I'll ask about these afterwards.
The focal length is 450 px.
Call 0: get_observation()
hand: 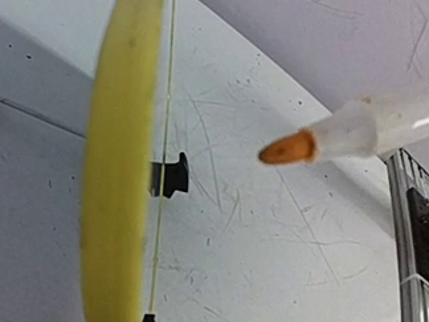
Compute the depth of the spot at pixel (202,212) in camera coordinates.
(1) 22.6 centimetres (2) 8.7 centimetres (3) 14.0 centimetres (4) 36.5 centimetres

(4) 36.5 centimetres

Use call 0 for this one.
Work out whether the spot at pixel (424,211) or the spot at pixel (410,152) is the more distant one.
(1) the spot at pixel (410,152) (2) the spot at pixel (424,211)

(1) the spot at pixel (410,152)

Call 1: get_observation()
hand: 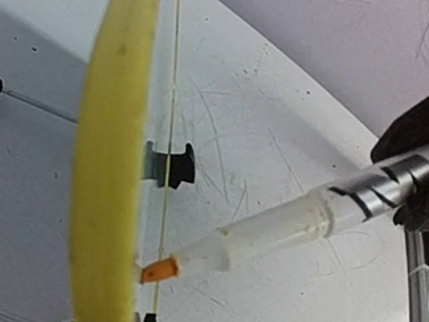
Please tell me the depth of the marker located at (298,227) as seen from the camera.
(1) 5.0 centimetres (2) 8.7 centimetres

(2) 8.7 centimetres

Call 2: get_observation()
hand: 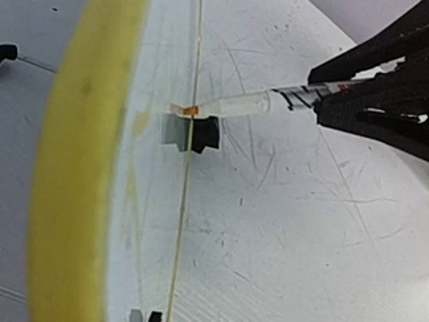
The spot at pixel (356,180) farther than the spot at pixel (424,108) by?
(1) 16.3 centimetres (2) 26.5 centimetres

(2) 26.5 centimetres

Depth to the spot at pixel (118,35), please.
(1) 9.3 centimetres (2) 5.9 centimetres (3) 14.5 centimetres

(2) 5.9 centimetres

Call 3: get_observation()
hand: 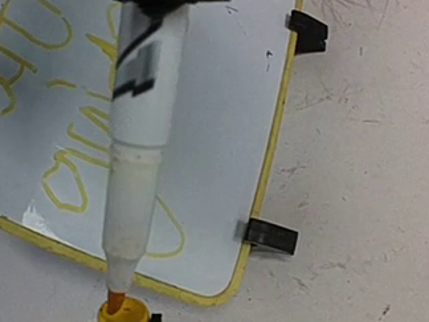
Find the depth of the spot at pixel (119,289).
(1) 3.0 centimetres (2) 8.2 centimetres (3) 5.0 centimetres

(2) 8.2 centimetres

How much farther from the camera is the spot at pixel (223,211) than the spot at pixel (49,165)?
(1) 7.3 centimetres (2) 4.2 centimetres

(2) 4.2 centimetres

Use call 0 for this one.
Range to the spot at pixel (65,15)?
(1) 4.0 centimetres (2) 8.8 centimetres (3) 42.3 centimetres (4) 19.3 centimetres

(3) 42.3 centimetres

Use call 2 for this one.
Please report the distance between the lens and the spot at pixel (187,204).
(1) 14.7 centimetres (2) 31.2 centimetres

(2) 31.2 centimetres

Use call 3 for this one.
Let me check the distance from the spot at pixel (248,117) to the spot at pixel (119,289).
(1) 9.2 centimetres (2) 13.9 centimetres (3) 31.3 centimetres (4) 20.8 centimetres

(4) 20.8 centimetres

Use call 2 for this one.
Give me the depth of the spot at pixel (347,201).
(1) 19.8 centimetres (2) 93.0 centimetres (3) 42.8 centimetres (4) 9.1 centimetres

(3) 42.8 centimetres

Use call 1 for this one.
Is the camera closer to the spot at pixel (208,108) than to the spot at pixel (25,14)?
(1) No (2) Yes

(1) No

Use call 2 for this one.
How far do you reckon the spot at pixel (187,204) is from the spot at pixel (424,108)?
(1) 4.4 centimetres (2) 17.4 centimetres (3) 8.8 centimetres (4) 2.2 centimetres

(2) 17.4 centimetres

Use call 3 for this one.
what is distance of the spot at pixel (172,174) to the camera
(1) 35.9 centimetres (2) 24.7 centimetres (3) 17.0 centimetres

(2) 24.7 centimetres

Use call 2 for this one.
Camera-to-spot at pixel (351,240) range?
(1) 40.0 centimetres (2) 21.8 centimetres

(1) 40.0 centimetres

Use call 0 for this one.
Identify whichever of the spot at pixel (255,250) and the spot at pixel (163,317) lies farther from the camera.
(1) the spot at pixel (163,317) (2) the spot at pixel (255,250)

(2) the spot at pixel (255,250)

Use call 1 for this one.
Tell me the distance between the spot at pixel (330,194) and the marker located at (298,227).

0.9 centimetres

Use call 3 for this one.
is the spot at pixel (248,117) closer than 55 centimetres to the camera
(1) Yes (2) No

(1) Yes

